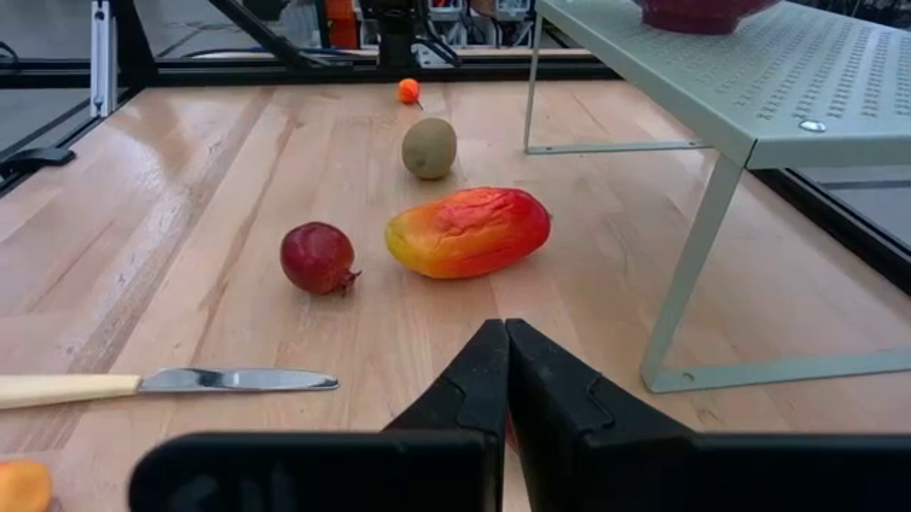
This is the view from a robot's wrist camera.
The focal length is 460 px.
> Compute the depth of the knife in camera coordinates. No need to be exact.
10 inches
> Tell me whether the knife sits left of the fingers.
yes
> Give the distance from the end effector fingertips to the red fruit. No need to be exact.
9 inches
